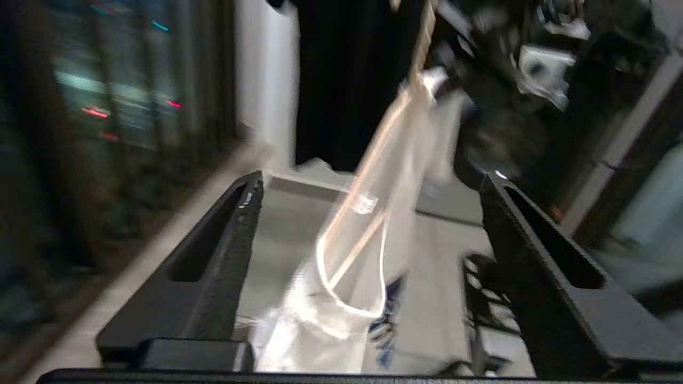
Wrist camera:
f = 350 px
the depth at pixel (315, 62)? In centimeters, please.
75.5 centimeters
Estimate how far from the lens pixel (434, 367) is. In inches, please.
41.3 inches
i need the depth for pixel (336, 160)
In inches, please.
34.9 inches
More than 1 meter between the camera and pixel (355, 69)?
no
